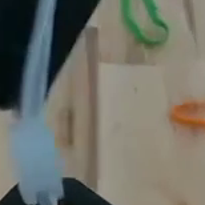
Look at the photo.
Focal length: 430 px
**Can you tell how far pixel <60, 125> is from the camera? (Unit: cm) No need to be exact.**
approximately 29 cm

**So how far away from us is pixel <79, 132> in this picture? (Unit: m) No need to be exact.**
approximately 0.29 m

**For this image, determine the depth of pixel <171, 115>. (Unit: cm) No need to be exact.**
approximately 30 cm

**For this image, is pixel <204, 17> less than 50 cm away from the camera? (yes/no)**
yes

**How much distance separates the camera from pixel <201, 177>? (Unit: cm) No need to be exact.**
approximately 28 cm

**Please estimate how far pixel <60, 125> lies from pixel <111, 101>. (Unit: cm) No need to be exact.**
approximately 4 cm

